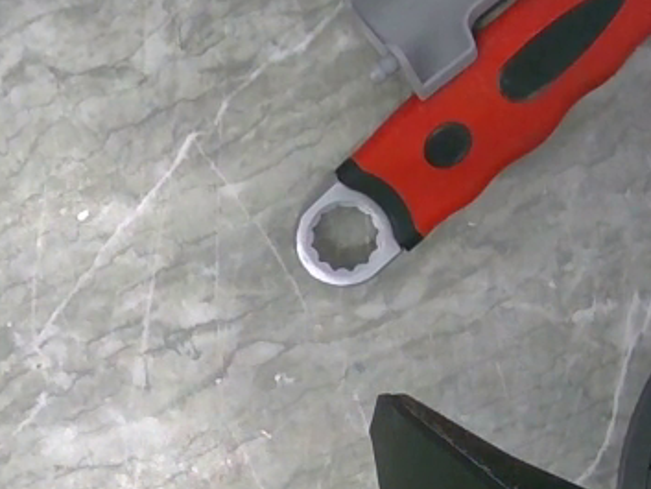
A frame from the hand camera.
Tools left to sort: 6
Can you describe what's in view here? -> A wrench-like tool with a red and black handle lies on a grey, veined surface, with a metal ring at one end and a grey metal part near the top edge. Dark parts that look like the gripper show at the bottom and right edges.
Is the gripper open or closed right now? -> It looks open, with a gap between the dark parts at the bottom and right edges.
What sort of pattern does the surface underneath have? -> Marble-like veins and streaks
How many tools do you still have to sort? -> 6 tools
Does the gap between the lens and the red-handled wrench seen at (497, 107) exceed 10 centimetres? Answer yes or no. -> yes
